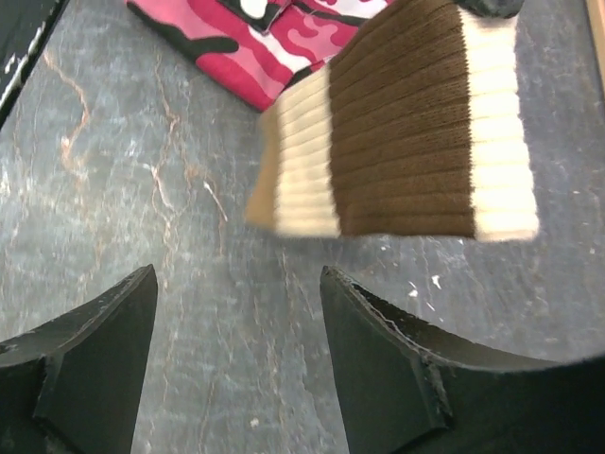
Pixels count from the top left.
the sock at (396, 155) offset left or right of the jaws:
right 5 centimeters
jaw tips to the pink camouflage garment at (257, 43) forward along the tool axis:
24 centimeters
